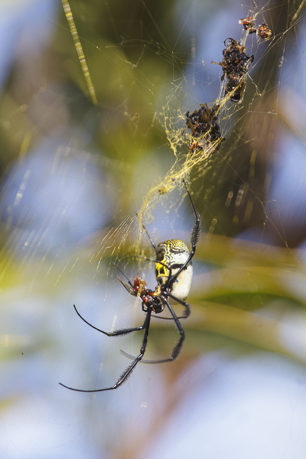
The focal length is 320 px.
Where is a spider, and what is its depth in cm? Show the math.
Location: (160, 296)
Edge pixels: (110, 390), (198, 214)
Size in the image = √((198 − 110)² + (390 − 214)²) = 197 px
Physical size ≈ 6.1 cm
Distance from the camera = focal length × physical size / size in the image = 320 × 6.1 / 197 = 9.9 cm
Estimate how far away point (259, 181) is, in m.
0.137
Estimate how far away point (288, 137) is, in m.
0.122
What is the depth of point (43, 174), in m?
0.145
